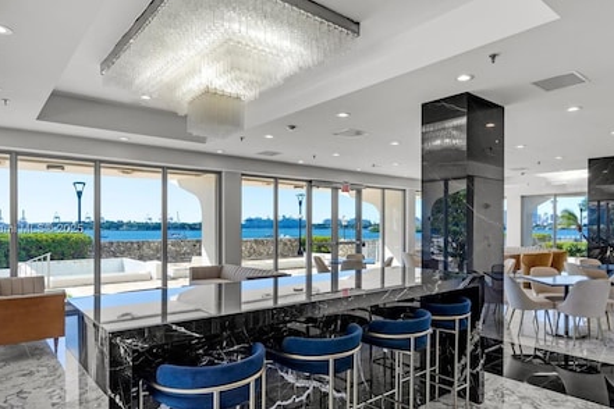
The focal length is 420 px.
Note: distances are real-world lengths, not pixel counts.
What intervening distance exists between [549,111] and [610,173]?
14.9 feet

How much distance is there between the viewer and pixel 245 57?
3615 mm

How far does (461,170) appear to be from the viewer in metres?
4.22

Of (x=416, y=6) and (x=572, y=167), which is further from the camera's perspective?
(x=572, y=167)

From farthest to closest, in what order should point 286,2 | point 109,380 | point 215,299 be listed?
point 286,2, point 215,299, point 109,380

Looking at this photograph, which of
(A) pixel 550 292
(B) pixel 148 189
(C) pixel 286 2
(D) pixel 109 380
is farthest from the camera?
(B) pixel 148 189

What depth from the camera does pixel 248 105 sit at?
6.13 metres

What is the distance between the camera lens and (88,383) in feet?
7.37

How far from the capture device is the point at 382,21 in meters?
3.56

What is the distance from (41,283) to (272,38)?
5286mm

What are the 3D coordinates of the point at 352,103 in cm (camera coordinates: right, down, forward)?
(53, -111, 473)

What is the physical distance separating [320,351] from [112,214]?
6.54 metres

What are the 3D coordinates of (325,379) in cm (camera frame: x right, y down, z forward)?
(13, 121, 285)

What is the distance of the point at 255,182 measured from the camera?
376 inches

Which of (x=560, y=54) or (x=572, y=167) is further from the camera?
(x=572, y=167)

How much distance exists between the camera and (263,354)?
6.67 ft

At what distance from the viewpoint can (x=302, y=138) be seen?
6.78 metres

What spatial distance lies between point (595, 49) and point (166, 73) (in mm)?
3615

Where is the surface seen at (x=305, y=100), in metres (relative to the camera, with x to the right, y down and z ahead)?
(0.00, -1.19, 5.00)

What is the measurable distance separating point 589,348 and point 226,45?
5289 mm

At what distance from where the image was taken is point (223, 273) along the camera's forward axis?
7.05 m

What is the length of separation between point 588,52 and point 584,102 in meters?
1.55

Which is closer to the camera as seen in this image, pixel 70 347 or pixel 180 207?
pixel 70 347
